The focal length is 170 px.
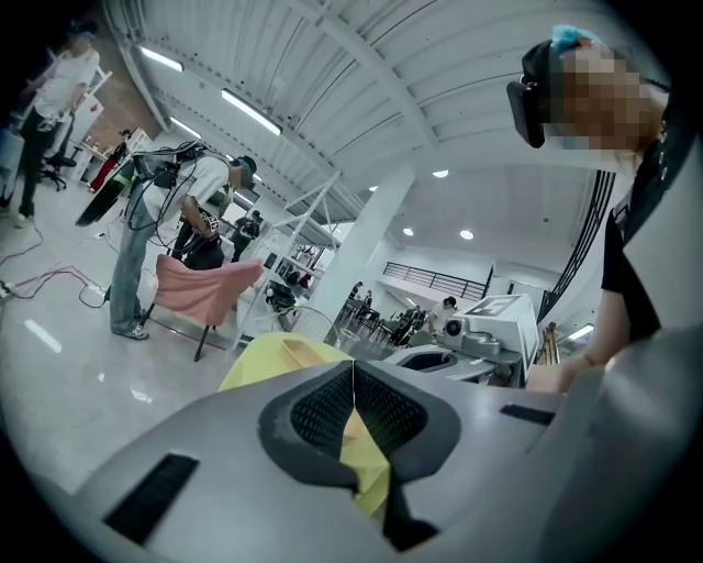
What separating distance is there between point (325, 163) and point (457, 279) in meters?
6.21

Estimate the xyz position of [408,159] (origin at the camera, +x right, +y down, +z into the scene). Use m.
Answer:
(0.648, -1.382, 1.597)

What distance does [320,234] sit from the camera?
181.4cm

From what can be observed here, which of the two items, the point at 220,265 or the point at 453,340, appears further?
the point at 220,265

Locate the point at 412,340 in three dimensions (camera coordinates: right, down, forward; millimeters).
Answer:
(830, 808, 2108)

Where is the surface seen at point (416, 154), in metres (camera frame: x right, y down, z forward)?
(0.709, -1.370, 1.474)

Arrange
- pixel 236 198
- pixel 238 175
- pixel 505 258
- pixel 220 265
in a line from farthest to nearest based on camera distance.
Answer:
1. pixel 505 258
2. pixel 236 198
3. pixel 220 265
4. pixel 238 175

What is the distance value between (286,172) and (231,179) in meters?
3.35

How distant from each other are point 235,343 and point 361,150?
285.9 cm

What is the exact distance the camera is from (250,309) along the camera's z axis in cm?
131.0

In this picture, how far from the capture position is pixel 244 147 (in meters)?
2.99

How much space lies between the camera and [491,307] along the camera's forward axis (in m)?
0.16

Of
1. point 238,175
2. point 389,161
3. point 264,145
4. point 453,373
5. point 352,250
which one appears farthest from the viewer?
point 264,145

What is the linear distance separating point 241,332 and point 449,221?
7.03 meters

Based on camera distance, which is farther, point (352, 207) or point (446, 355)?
point (352, 207)

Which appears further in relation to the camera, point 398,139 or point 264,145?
point 264,145

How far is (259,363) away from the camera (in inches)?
14.59

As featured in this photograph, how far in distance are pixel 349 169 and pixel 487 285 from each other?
6181 mm

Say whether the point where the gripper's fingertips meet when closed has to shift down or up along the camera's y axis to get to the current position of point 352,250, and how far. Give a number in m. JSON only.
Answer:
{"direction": "up", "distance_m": 0.347}

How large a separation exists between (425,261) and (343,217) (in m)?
6.17

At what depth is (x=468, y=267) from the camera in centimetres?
597.8

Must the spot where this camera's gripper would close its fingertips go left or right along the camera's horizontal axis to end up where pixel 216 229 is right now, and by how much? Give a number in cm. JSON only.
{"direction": "left", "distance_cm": 95.8}

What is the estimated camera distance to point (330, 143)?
215.6 cm

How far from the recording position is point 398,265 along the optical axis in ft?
25.83

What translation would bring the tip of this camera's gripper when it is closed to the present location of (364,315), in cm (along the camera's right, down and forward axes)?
(38.4, 99.0, 487.8)

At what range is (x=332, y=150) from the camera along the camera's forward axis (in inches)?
89.37

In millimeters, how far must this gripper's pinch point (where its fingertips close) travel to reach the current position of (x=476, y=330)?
131
